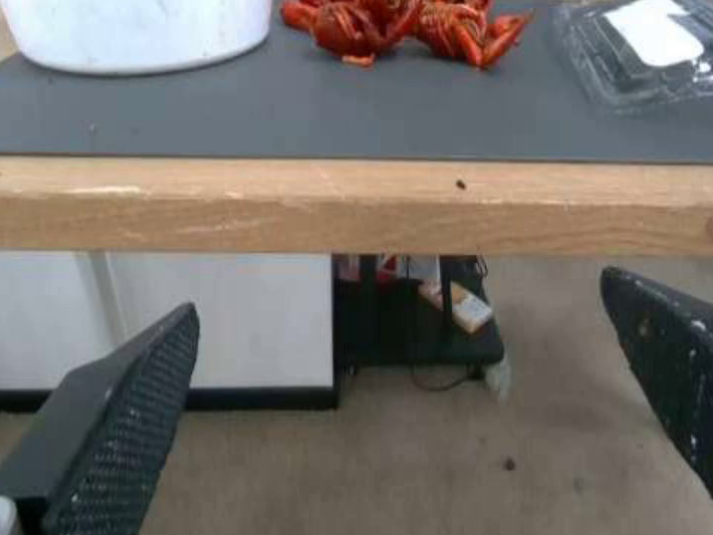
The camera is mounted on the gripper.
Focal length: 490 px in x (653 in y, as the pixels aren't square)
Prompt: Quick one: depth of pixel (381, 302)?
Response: 130.7 centimeters

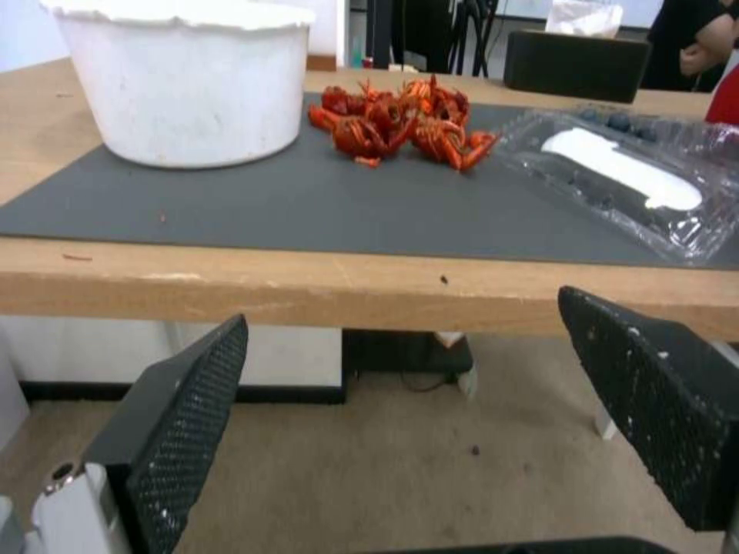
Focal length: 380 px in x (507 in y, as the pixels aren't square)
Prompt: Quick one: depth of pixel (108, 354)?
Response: 108.4 centimeters

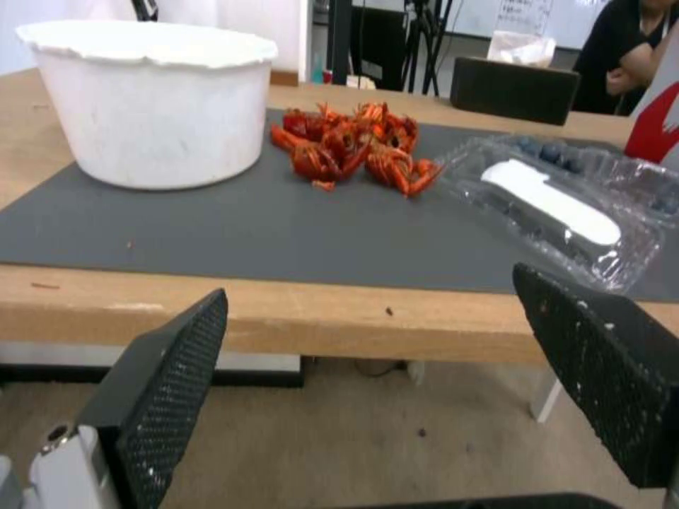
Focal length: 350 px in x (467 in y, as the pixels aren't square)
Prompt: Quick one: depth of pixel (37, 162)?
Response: 33.1 centimeters

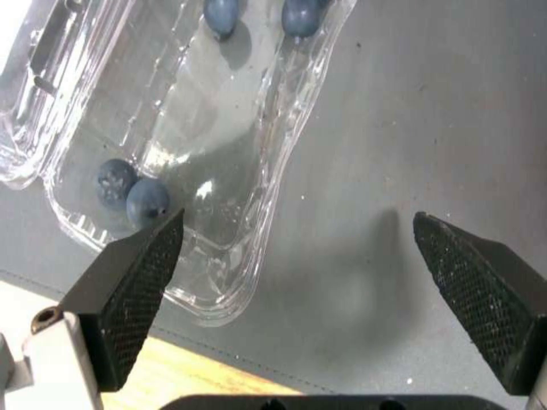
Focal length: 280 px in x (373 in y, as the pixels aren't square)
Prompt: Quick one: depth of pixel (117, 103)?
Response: 15.5 centimeters

